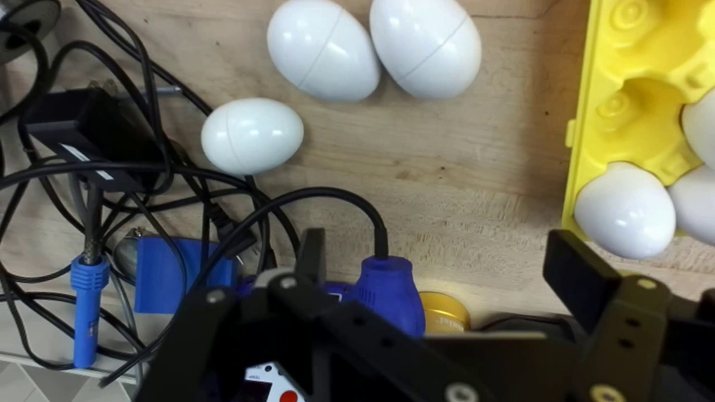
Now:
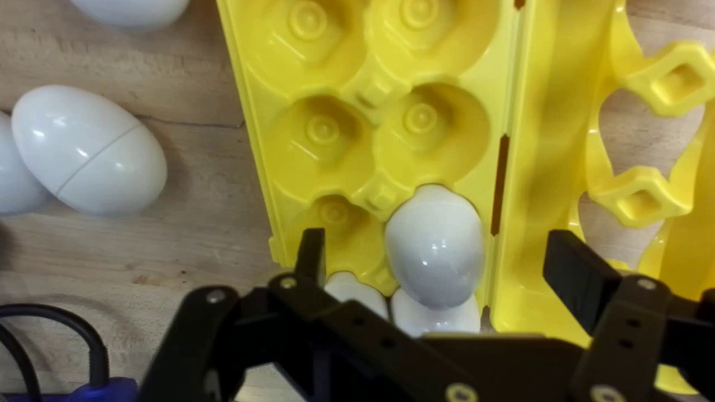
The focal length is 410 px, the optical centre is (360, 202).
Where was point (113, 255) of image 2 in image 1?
[385, 151]
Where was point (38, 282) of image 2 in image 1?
[318, 176]
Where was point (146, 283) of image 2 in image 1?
[406, 179]
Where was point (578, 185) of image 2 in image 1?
out of view
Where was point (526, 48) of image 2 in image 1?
out of view
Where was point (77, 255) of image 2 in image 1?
[356, 151]
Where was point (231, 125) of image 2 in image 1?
[529, 16]
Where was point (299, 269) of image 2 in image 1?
on the gripper
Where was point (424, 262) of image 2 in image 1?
out of view
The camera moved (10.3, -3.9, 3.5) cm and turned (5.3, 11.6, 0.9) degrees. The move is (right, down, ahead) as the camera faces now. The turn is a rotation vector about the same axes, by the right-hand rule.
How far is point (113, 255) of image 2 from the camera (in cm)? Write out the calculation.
Same point in image 1: (385, 151)
Lens distortion: small
Corrected for the turn = (385, 151) rotated by (-5.3, -11.6, -0.9) degrees = (301, 189)
Parallax in x = 301 - 113 = 188 px
Pixels from centre = 301 - 360 = -59 px
Depth = (focal length × move right - pixels from centre × move ahead) / parallax = (410 × 10.3 - (-59) × 3.5) / 188 = (4223 - (-206.5)) / 188 = 4429.5 / 188 = 23.6 cm
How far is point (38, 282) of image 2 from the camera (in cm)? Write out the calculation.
Same point in image 1: (318, 176)
Lens distortion: small
Corrected for the turn = (318, 176) rotated by (-5.3, -11.6, -0.9) degrees = (231, 215)
Parallax in x = 231 - 38 = 193 px
Pixels from centre = 231 - 360 = -129 px
Depth = (focal length × move right - pixels from centre × move ahead) / parallax = (410 × 10.3 - (-129) × 3.5) / 193 = (4223 - (-451.5)) / 193 = 4674.5 / 193 = 24.2 cm
